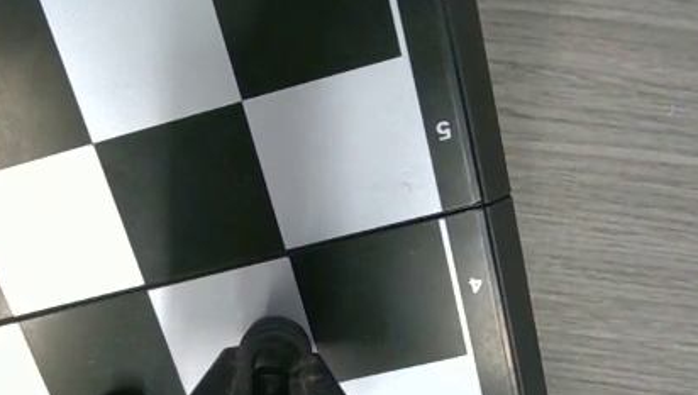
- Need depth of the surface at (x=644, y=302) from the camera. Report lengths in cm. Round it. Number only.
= 17
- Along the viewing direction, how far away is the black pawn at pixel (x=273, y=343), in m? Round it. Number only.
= 0.15
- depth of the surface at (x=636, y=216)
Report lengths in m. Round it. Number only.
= 0.17
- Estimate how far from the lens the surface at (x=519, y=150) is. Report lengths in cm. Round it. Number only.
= 16
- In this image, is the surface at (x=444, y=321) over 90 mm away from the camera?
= yes
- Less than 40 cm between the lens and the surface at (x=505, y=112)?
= yes
